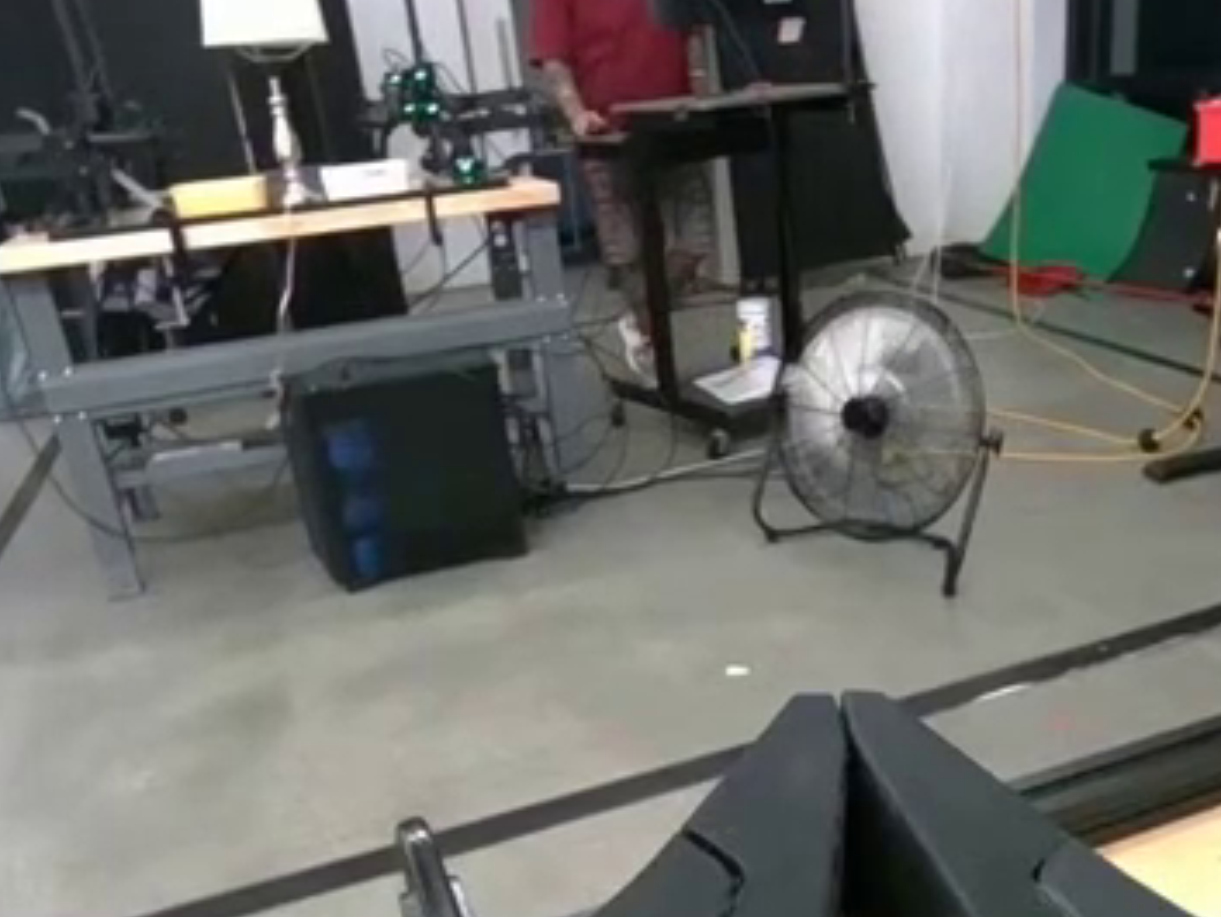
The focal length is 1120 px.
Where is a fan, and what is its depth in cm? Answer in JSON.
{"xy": [880, 444], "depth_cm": 232.8}
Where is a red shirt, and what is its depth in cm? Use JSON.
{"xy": [596, 32], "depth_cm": 300.5}
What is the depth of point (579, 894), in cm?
156.0
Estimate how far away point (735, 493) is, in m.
2.904
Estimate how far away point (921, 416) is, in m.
2.266
